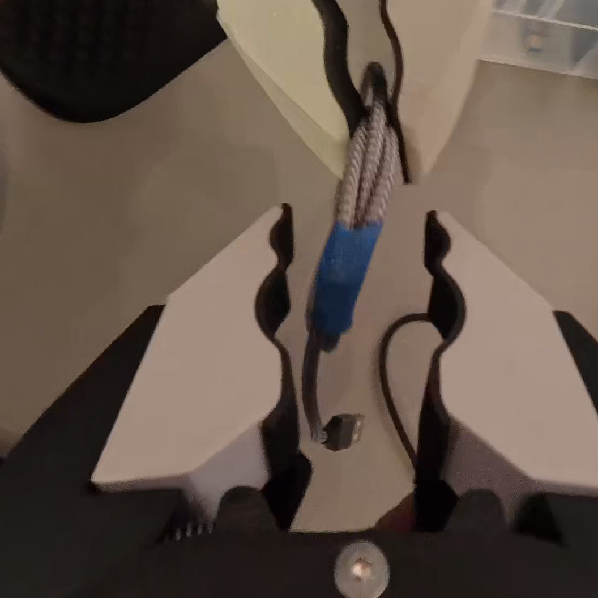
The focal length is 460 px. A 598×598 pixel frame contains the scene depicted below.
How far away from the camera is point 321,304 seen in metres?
0.106

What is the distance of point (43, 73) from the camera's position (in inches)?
12.74

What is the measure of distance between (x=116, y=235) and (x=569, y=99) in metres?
0.348

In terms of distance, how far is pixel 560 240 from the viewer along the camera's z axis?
295 mm

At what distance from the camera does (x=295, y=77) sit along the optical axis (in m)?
0.103

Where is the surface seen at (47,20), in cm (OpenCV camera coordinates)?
(-17.3, -19.9, 33.3)

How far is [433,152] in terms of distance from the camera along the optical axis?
0.108 meters

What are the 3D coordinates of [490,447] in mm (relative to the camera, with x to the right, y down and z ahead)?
(29, 21, 66)

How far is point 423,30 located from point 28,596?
11.2cm

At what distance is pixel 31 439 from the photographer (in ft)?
0.248

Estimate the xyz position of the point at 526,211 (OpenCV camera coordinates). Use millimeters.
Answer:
(165, -63, 301)

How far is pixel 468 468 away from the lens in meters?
0.069

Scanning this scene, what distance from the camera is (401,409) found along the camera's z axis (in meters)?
0.278

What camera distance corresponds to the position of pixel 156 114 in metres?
0.332
